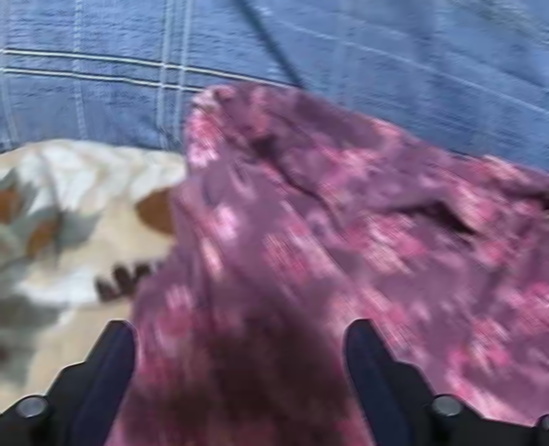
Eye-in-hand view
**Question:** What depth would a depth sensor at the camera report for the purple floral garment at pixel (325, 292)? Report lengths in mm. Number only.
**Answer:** 266

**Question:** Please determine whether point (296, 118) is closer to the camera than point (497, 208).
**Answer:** yep

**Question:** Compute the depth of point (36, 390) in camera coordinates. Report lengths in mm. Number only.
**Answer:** 171

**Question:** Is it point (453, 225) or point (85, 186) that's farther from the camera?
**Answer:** point (453, 225)

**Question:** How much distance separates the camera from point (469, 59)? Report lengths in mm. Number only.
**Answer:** 307

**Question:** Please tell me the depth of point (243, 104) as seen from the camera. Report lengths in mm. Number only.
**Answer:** 267

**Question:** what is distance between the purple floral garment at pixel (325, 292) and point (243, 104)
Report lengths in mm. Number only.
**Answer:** 140

